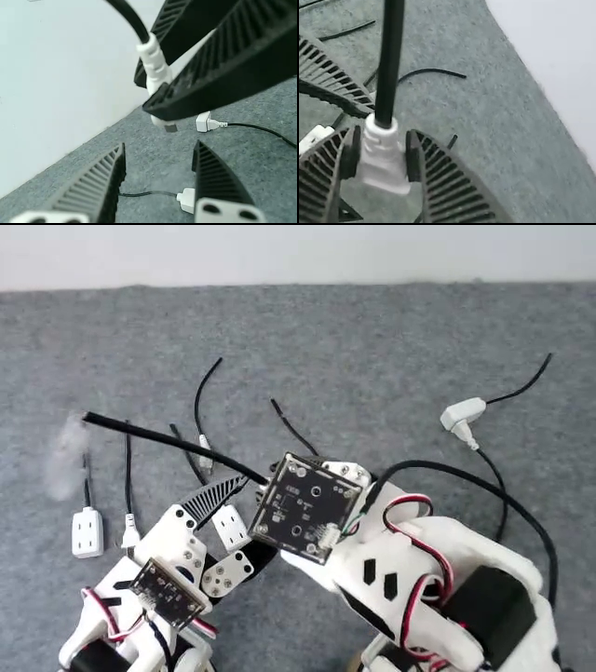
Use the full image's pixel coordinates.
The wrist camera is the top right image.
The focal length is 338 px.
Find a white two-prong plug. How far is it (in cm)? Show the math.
Pixel: (380, 166)
Opposite edges: (360, 150), (404, 157)
Apparent size = √((404 - 360)² + (157 - 150)²) = 45 px
True size ≈ 1.6 cm
Depth = focal length · true size / apparent size = 338 · 1.6 / 45 = 12.0 cm
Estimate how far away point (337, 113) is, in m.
0.378
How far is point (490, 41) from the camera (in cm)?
55.0
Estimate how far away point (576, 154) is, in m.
0.504
